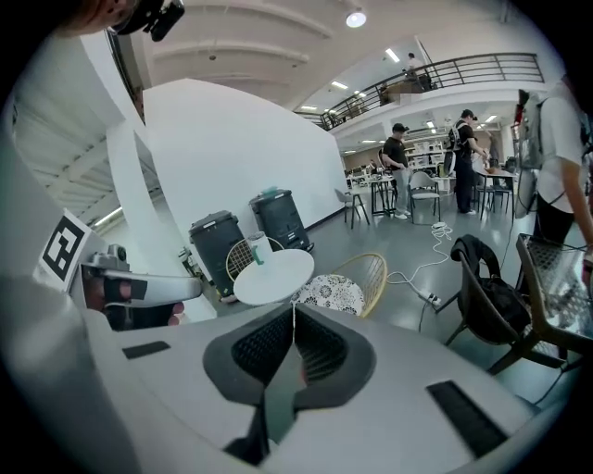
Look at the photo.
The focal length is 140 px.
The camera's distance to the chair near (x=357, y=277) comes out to 145 cm.
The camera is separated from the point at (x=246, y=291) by 72 cm.
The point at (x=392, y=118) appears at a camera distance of 315 cm.
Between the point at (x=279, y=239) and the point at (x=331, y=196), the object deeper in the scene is the point at (x=331, y=196).
